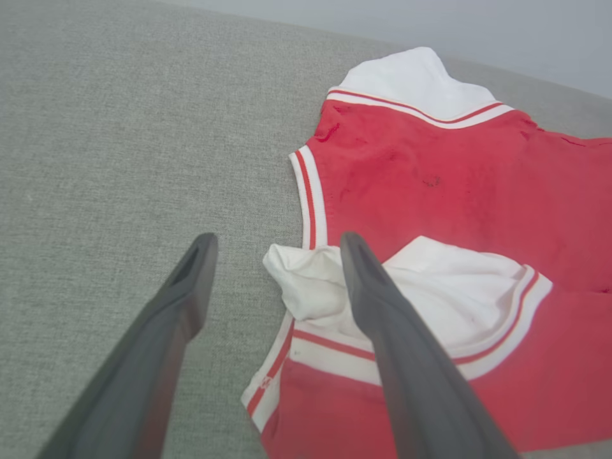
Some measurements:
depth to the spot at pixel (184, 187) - 19 cm.
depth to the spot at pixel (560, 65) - 57 cm.
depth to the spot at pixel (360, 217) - 20 cm.
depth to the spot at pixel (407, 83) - 28 cm.
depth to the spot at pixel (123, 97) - 22 cm.
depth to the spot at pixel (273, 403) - 15 cm.
